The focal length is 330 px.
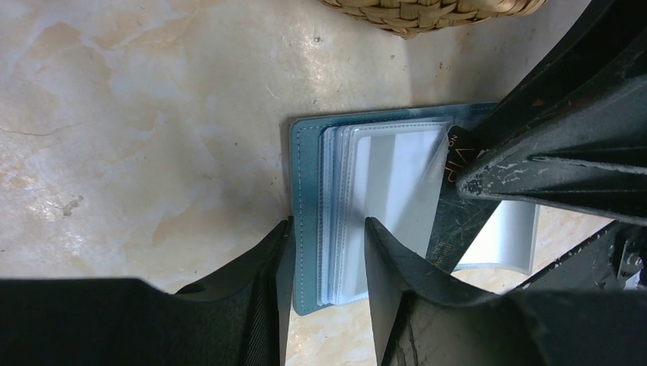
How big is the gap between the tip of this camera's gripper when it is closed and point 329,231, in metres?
0.007

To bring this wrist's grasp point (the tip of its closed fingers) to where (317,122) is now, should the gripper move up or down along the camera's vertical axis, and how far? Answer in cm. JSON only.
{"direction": "up", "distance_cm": 4.4}

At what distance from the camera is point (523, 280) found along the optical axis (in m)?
0.271

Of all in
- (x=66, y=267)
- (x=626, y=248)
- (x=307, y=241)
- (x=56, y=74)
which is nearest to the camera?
(x=56, y=74)

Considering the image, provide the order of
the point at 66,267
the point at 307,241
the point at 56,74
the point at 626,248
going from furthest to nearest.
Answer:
the point at 626,248 > the point at 307,241 > the point at 66,267 > the point at 56,74

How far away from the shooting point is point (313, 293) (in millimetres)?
168

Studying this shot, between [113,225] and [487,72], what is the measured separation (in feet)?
0.607

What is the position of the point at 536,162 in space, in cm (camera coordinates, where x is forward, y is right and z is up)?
(13.4, 8.5, 0.9)

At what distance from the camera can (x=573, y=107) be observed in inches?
4.53

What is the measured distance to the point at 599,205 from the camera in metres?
0.131

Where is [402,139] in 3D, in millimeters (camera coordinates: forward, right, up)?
(150, 34, 20)

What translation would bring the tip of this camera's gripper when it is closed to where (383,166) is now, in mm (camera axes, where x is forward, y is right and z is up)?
(2, 25, 27)

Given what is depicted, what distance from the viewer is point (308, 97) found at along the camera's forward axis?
0.441ft

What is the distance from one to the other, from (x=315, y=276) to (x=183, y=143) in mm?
88

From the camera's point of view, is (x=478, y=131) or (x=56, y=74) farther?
(x=478, y=131)

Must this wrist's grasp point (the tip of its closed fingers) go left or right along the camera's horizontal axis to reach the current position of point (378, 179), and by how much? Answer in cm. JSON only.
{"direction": "right", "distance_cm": 2.3}

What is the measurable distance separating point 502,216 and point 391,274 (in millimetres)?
152

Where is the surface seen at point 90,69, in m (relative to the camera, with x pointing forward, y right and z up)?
(0.101, -0.074, 0.035)

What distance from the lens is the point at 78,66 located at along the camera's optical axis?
0.100 meters

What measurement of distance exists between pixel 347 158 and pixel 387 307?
7.5cm

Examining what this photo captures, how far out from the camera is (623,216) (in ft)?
0.414

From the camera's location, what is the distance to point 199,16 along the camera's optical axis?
0.355 feet

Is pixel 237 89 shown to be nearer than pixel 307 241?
Yes

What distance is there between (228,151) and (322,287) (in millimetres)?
83

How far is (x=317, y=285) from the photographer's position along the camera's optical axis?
0.543 ft

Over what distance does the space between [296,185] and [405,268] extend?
0.069 m

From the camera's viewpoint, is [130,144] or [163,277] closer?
[130,144]
